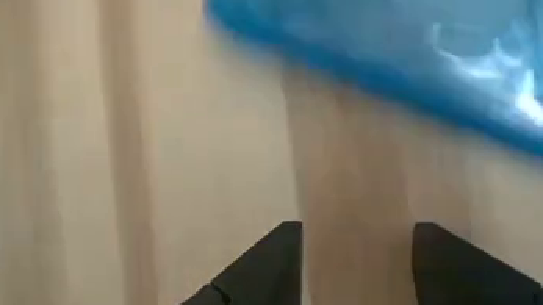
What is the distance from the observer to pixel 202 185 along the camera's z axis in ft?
0.407

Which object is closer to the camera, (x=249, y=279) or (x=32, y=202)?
(x=249, y=279)

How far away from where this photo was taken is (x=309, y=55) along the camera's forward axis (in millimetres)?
122

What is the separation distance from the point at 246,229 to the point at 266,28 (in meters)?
0.048

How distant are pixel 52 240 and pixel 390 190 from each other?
0.083 m

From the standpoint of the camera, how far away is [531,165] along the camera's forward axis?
109 mm

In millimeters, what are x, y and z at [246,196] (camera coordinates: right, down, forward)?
(-6, 10, 122)

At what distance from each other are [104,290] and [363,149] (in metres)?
0.070

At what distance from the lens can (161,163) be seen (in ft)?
0.413

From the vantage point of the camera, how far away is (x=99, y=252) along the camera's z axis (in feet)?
0.414

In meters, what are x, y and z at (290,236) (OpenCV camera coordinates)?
(0.004, 0.016, 0.097)

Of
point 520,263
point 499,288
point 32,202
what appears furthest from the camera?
point 32,202

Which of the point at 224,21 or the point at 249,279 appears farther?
the point at 224,21

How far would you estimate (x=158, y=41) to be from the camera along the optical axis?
12.9cm

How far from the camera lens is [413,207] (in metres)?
0.114

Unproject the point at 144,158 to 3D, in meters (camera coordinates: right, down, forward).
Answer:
(-0.030, 0.002, 0.127)

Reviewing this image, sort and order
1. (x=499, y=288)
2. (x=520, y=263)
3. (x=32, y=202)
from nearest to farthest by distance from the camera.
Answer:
(x=499, y=288), (x=520, y=263), (x=32, y=202)

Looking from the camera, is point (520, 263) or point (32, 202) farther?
point (32, 202)

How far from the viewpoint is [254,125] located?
0.406 feet

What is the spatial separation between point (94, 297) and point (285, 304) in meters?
0.063

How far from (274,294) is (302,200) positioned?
0.155ft

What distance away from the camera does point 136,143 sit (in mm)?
127

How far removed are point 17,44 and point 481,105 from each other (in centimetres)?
11.6
